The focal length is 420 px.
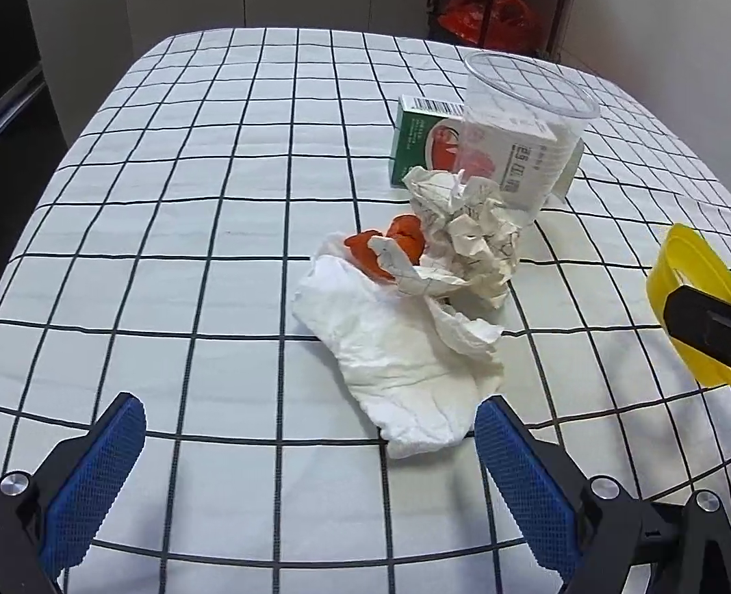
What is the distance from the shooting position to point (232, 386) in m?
0.161

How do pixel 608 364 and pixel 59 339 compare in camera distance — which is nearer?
pixel 59 339

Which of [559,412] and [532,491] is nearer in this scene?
[532,491]

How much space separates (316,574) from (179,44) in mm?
526

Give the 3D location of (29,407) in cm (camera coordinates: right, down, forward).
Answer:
(-14.3, 5.1, 13.4)

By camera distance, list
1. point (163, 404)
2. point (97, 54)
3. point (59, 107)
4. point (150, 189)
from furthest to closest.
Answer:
point (97, 54) → point (59, 107) → point (150, 189) → point (163, 404)

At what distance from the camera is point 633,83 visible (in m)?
0.588

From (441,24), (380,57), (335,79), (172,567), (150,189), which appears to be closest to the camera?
(172,567)

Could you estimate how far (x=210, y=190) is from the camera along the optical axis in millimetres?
235

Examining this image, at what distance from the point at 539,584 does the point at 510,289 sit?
14.4 centimetres

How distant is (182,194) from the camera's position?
231 mm

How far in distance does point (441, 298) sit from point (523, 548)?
108 millimetres

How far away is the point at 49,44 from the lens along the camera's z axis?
535 millimetres

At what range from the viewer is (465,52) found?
17.78 inches

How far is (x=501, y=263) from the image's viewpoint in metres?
0.174

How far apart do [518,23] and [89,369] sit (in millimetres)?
980

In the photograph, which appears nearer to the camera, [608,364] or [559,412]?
[559,412]

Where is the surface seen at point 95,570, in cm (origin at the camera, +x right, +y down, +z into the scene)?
(-9.2, 10.0, 10.3)

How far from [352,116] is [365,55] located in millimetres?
159

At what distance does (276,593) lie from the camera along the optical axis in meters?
0.113

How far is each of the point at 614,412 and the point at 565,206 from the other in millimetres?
154

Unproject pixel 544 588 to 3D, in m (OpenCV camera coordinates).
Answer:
(0.072, 0.110, 0.120)

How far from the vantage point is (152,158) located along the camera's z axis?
253 millimetres
